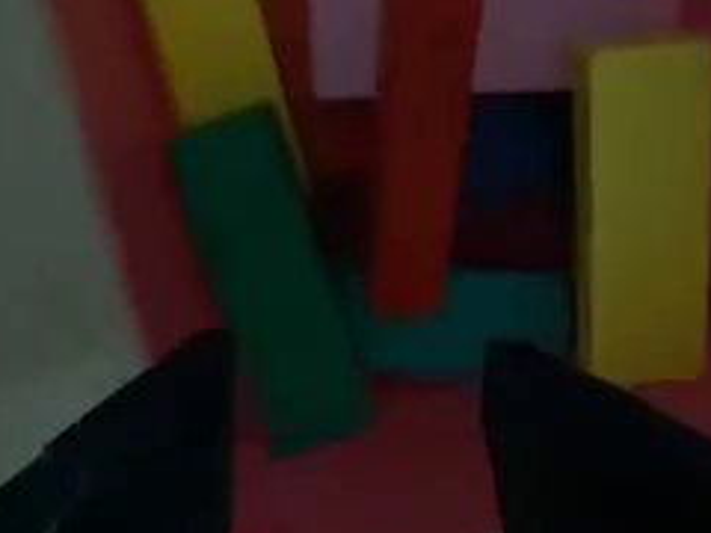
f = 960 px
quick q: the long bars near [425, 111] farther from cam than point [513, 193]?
Nope.
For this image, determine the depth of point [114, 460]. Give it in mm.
Roughly 73 millimeters.
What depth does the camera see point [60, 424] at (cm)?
Roughly 23.9 centimeters.
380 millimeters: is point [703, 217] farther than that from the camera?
Nope.
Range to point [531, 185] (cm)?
Roughly 21.6 centimeters.
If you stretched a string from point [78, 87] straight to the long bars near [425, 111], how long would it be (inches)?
Roughly 2.4 inches.
